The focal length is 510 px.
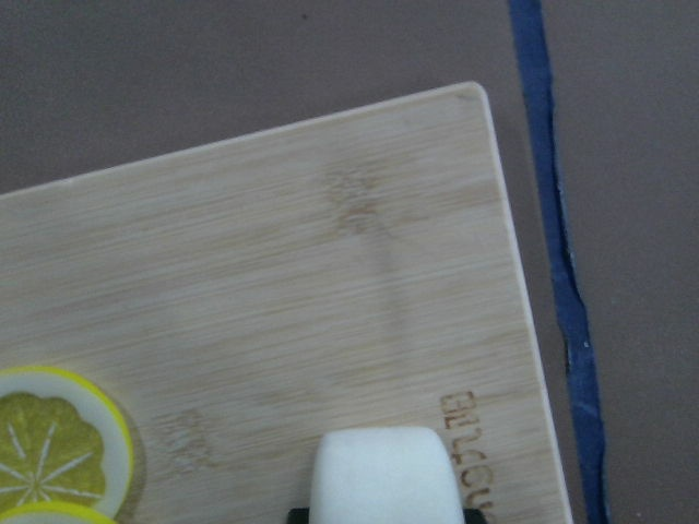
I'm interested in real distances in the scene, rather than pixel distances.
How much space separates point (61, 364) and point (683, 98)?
0.203 m

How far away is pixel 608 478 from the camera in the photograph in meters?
0.162

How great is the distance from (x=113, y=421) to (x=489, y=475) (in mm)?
111

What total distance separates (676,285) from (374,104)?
0.110 metres

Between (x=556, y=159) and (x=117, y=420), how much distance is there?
15.2 centimetres

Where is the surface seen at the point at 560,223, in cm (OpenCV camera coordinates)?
(6.5, -1.3, 15.8)

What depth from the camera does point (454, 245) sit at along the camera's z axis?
146 millimetres

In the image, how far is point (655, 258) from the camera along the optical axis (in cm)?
15.8

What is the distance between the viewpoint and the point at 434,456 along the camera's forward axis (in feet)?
0.441

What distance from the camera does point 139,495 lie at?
0.150 m

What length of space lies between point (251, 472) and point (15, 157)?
0.393ft

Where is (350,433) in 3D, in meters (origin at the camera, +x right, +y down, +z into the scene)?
(0.000, 0.048, 0.143)

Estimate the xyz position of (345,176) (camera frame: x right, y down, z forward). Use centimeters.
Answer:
(-0.1, -2.5, 14.5)

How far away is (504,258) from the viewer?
0.479ft

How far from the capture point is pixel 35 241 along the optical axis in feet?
0.479

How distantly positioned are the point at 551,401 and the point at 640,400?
29 mm

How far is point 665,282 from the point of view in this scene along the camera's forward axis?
0.159m

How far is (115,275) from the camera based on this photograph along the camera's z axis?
14.6 cm
